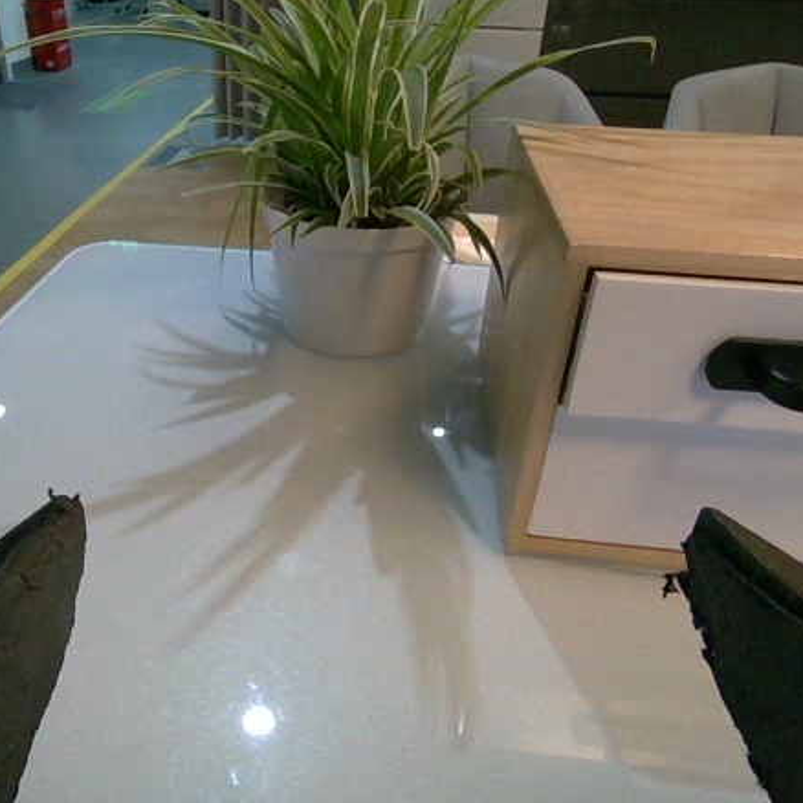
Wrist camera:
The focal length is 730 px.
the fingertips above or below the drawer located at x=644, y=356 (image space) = below
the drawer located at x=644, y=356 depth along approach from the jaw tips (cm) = 23.9
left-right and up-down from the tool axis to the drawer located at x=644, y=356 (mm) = right 155, then down 104
